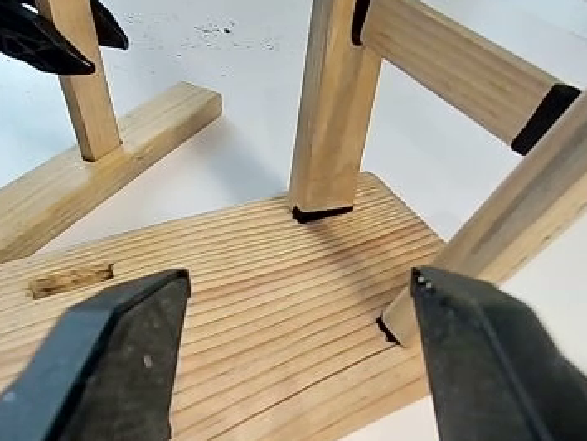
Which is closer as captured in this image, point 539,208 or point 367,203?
point 539,208

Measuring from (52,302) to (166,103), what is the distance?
0.186 meters

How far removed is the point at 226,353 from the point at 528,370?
0.522 feet

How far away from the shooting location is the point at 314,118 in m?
0.249

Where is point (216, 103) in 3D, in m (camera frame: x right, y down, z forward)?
(-0.056, -0.084, 0.375)

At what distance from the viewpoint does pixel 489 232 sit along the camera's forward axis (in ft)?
0.555

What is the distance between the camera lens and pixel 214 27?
0.500 m

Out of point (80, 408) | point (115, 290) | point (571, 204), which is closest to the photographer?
point (80, 408)

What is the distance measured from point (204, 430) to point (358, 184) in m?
0.169

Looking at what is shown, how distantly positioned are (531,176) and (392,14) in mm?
100

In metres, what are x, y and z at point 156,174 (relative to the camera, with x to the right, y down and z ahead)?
(-0.086, -0.028, 0.324)

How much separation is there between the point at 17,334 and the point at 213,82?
27.3 cm

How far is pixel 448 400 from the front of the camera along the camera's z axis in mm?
82

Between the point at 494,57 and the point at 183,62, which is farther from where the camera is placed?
the point at 183,62

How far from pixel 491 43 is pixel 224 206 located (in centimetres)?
17.3

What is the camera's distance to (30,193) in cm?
28.0

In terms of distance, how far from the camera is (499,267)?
6.79 inches

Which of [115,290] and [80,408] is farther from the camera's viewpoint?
[115,290]

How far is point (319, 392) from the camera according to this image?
0.197 m

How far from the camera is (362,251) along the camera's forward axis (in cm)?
25.8

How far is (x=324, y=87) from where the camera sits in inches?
9.42

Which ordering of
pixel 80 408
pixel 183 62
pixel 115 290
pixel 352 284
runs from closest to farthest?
pixel 80 408 < pixel 115 290 < pixel 352 284 < pixel 183 62

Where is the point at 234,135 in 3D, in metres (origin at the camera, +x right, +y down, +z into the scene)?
(-0.041, -0.060, 0.365)
